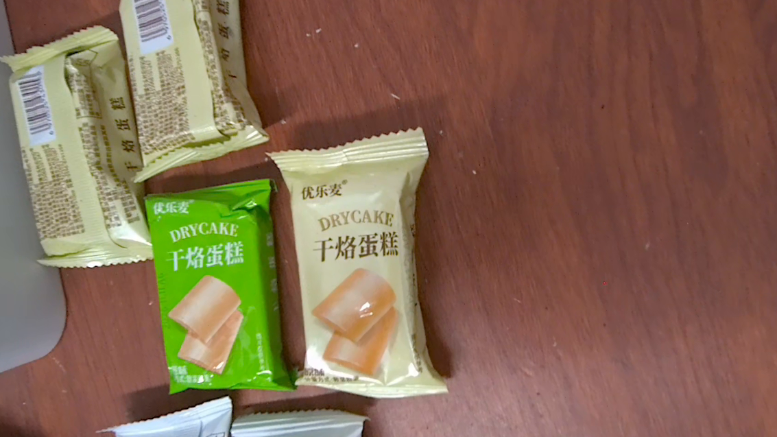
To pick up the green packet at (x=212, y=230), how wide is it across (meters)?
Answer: 0.044
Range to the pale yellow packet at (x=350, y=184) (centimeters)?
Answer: 15.2
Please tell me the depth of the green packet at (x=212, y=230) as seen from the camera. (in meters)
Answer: 0.164
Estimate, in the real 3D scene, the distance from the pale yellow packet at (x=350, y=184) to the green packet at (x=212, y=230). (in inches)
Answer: 2.1
